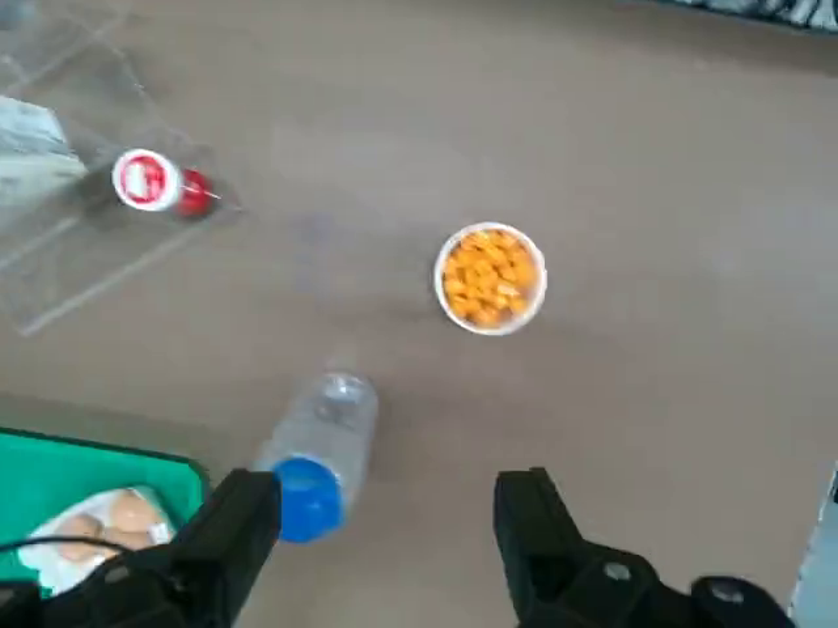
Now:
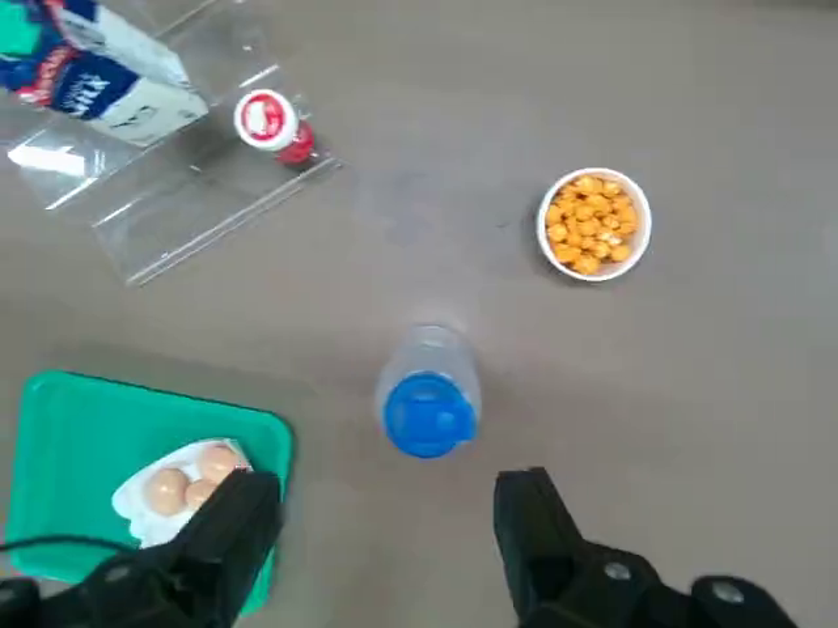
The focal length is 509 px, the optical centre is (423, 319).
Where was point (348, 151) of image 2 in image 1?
[247, 196]
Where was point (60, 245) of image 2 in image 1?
out of view
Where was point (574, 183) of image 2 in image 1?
[471, 237]
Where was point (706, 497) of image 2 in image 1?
[607, 526]
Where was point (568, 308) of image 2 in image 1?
[474, 351]
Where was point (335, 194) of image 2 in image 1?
[236, 240]
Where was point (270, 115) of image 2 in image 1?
[150, 178]
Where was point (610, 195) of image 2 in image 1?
[508, 249]
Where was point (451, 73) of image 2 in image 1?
[350, 117]
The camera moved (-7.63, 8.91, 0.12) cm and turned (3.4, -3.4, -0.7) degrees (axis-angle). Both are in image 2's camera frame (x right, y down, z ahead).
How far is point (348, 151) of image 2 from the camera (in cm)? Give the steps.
Same point in image 1: (247, 196)
Lens distortion: small
Without the rotation = (247, 196) rotated by (-3.4, 3.4, 0.7) degrees = (283, 228)
Parallax in y = 228 − 151 = 77 px
Pixels from centre = 228 − 319 = -91 px
Depth = (focal length × move down − pixels from centre × move ahead) / parallax = (509 × 8.91 − (-91) × 0.12) / 77 = (4535.19 − (-10.92)) / 77 = 4546.11 / 77 = 59.0 cm
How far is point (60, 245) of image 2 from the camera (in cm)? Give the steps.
Same point in image 1: out of view, so can't triangulate
Depth ≈ 61.5 cm
